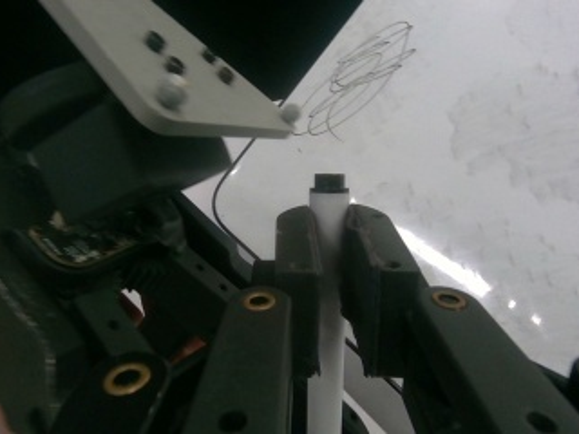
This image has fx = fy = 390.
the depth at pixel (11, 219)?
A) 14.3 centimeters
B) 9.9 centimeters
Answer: B)
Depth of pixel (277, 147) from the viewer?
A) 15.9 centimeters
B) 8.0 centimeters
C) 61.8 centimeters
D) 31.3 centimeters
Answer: D)
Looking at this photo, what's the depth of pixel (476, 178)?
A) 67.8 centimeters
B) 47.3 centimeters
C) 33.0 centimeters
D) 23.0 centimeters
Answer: D)
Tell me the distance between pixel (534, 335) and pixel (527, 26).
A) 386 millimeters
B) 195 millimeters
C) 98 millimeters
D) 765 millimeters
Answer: B)
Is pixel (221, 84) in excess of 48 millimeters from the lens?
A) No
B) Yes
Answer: B)
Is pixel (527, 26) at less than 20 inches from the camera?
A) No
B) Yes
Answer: B)
